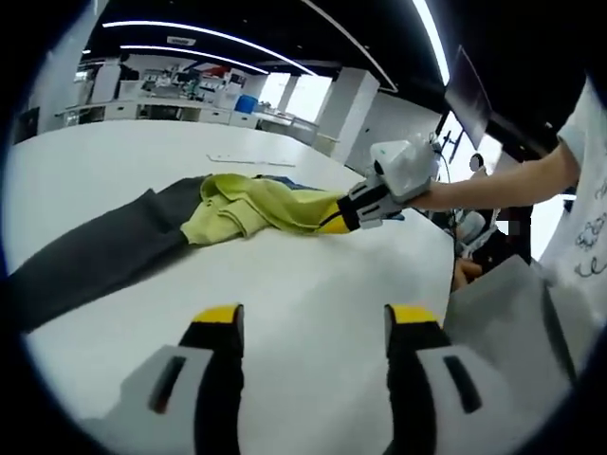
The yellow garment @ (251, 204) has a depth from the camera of 28.3 centimeters.
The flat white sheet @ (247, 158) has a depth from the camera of 54.1 centimeters.
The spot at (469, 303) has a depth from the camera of 26.8 centimeters.
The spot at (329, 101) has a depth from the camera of 408.9 centimeters.
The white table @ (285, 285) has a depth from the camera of 20.9 centimeters.
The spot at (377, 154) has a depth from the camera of 23.6 centimeters.
